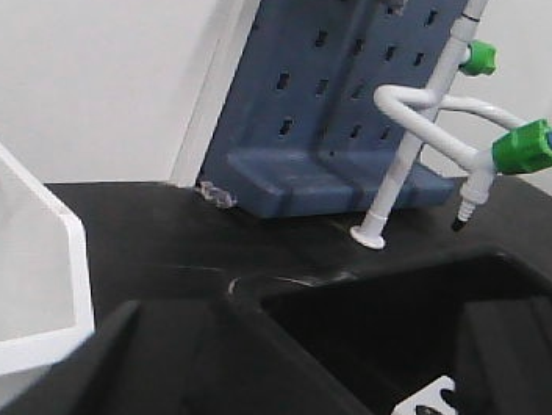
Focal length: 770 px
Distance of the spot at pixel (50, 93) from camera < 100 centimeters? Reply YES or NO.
YES.
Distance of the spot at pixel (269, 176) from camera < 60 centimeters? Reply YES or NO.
NO.
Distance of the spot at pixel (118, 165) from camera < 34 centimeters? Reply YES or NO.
NO.
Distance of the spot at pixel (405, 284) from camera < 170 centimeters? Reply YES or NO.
YES.
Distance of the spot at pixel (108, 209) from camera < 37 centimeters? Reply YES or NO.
NO.
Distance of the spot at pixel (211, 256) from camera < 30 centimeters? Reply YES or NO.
NO.
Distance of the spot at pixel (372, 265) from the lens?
About 84.8 centimeters.
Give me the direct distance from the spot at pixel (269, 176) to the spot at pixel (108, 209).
About 17.8 centimeters.
